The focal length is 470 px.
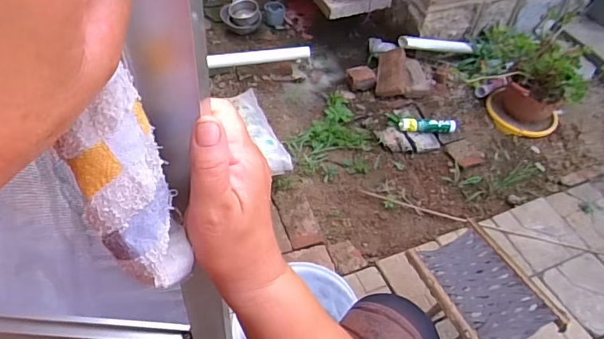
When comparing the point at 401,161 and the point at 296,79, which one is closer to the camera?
the point at 401,161

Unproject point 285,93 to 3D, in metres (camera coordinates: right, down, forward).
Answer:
(-0.065, -0.302, 1.857)

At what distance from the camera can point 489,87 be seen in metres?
1.847

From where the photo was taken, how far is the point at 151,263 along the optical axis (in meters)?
0.272

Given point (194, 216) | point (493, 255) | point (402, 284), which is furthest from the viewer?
point (402, 284)

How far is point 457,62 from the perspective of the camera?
6.614ft

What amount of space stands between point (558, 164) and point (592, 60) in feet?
1.372

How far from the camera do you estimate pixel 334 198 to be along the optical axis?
5.132ft

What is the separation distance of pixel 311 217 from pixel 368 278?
10.44 inches

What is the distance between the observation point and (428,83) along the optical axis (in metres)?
1.922

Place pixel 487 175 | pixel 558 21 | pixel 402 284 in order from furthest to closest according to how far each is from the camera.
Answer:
1. pixel 558 21
2. pixel 487 175
3. pixel 402 284

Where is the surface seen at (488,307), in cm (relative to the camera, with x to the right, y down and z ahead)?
(41.8, 30.9, 104.7)

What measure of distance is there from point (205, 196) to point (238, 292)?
7.5 cm

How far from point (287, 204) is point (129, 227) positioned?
4.191 feet

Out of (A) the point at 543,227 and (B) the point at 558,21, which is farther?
(B) the point at 558,21

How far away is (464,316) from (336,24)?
4.506ft

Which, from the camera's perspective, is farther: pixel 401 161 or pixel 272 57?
pixel 272 57

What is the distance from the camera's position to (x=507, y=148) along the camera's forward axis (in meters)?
1.741

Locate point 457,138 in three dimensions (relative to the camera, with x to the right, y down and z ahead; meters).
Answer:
(0.580, -0.117, 1.742)

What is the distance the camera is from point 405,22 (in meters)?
1.983

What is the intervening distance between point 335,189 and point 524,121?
836 mm

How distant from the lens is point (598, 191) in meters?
1.599

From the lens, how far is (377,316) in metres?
0.575
